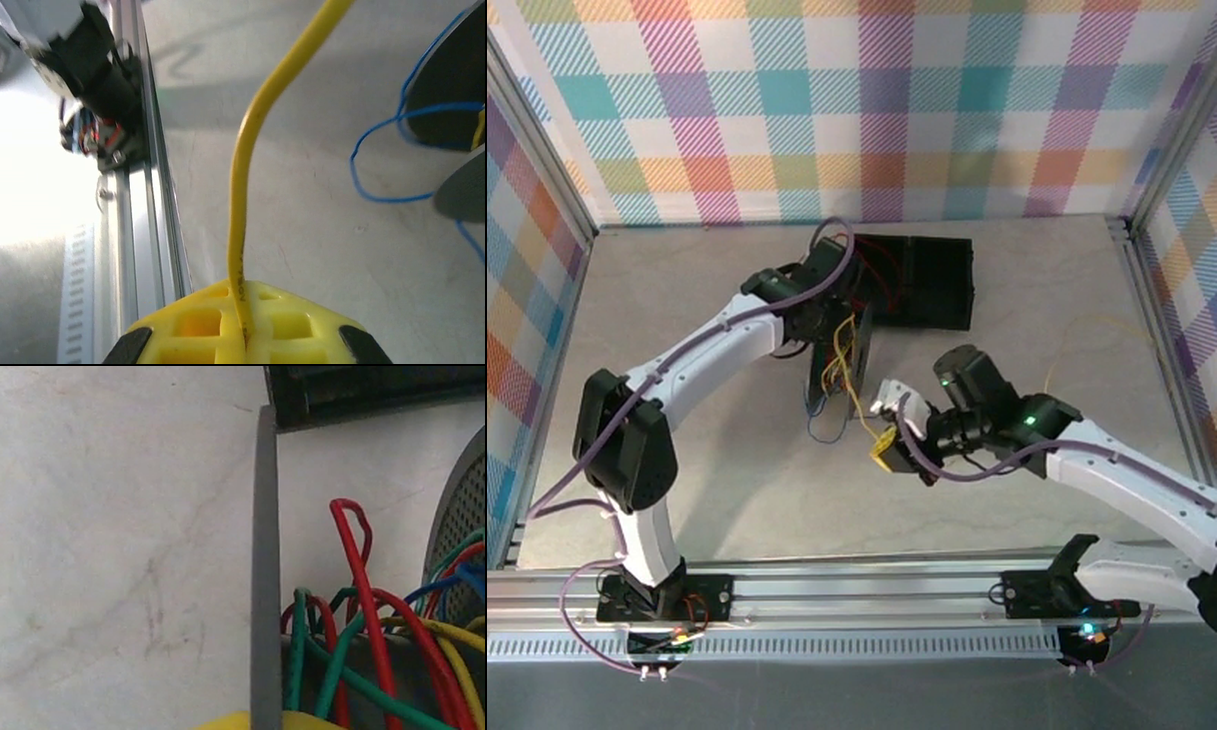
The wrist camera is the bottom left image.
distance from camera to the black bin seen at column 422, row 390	22.3 cm.
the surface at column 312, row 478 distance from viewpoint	25.4 cm.
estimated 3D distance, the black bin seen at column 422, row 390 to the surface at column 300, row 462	6.4 cm.
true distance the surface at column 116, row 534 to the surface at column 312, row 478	9.7 cm.
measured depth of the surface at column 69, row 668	25.7 cm.
